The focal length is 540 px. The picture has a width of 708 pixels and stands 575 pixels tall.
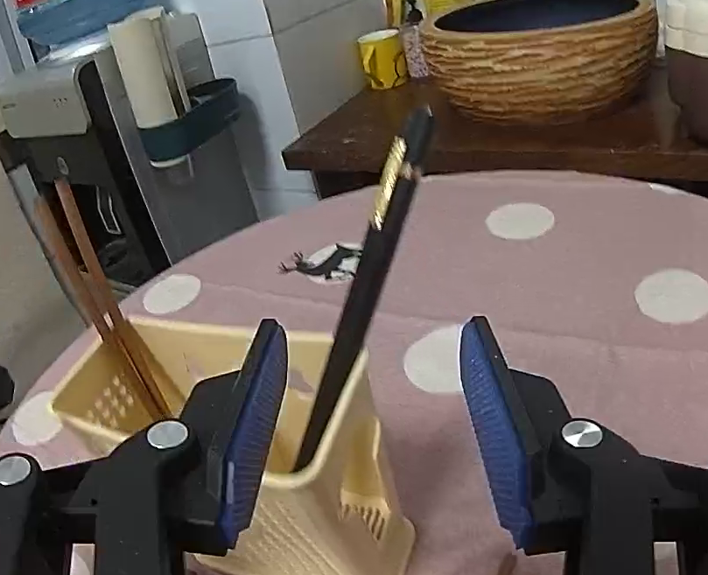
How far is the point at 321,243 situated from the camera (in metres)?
0.594

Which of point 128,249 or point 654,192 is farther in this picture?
point 128,249

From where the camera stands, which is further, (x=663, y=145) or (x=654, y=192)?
(x=663, y=145)

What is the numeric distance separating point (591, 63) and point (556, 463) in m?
0.672

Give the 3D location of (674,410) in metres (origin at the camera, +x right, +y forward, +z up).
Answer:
(0.210, 0.309, -0.091)

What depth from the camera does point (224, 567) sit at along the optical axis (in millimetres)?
299

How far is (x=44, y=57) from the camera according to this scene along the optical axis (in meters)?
0.857

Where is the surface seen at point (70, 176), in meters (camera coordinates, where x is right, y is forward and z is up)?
(-0.502, 0.841, 0.177)

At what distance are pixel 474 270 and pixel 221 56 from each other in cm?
65.9

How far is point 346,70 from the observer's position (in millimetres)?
990

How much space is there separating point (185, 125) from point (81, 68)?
18.8cm

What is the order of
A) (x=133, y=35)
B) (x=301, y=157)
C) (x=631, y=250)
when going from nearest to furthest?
(x=631, y=250) → (x=133, y=35) → (x=301, y=157)

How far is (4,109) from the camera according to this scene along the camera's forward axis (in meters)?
0.817

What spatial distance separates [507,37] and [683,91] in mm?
237

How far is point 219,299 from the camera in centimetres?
54.7

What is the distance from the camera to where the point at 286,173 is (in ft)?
3.245

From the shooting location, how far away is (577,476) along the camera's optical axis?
6.8cm

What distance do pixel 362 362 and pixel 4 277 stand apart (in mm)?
1009

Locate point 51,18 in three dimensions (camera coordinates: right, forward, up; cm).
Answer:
(-51.0, 70.4, 41.8)

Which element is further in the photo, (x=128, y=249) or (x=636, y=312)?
(x=128, y=249)

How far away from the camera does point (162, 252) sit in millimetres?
894

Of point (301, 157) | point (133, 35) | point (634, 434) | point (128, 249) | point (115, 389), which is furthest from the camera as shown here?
point (128, 249)

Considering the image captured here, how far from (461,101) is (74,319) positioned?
3.043 feet
